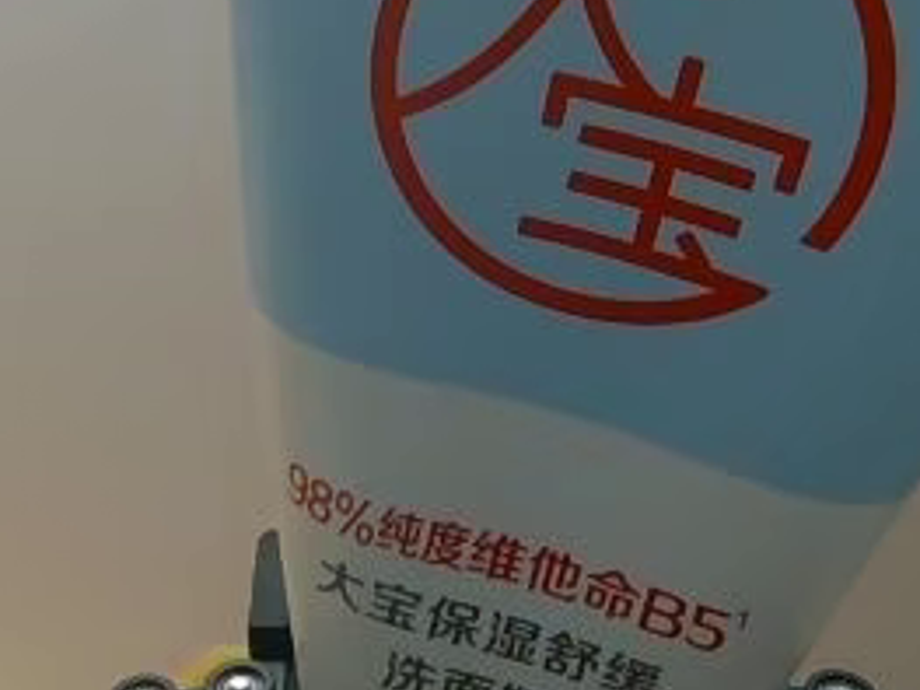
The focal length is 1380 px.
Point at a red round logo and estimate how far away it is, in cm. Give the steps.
Position in the image: (683, 141)
Endpoints: (372, 71), (893, 71)
Apparent size = 893 - 372 = 521 px
Real size ≈ 3.6 cm
Distance from the camera = focal length · real size / apparent size = 1380 · 3.6 / 521 = 9.5 cm
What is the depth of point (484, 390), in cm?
11.1
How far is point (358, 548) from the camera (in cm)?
12.4
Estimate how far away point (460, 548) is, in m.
0.120
